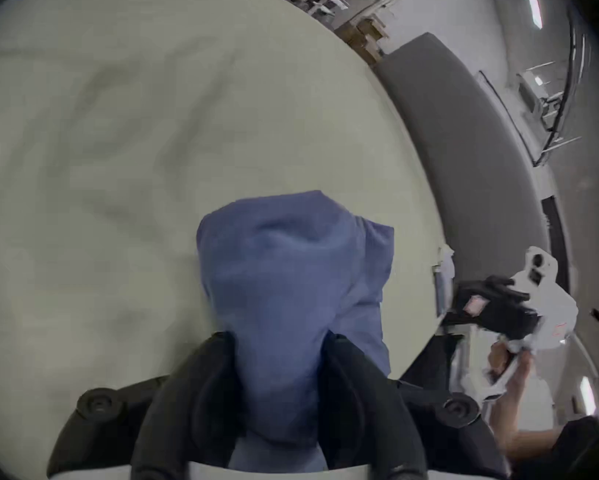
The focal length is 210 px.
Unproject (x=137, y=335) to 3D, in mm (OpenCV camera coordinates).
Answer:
(-106, 64, 102)

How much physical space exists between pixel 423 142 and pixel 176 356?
1147 millimetres

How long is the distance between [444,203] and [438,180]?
0.11m

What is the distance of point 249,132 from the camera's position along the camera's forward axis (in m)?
0.20

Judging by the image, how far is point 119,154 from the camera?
0.11 m

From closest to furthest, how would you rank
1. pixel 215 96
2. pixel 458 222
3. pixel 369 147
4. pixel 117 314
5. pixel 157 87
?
pixel 117 314, pixel 157 87, pixel 215 96, pixel 369 147, pixel 458 222

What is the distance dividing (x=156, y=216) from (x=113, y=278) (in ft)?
0.18

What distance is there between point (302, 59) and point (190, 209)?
44.5cm

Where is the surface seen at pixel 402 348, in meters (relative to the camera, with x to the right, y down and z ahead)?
(0.201, 0.207, 0.341)

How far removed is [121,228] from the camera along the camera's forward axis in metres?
0.11

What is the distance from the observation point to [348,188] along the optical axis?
307 millimetres

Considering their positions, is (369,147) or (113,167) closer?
(113,167)

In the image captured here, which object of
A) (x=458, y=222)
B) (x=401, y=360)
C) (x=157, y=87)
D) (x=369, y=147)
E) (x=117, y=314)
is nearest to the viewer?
(x=117, y=314)

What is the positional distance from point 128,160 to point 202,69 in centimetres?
15.5

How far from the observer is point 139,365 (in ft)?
0.32

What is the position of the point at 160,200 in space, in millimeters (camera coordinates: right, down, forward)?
(-104, -30, 132)

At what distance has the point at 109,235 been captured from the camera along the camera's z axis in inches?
4.00

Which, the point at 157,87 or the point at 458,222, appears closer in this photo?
the point at 157,87

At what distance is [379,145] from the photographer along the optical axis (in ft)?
1.56

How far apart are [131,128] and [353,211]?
0.29 meters

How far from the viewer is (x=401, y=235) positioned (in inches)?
16.36

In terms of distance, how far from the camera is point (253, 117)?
214 millimetres
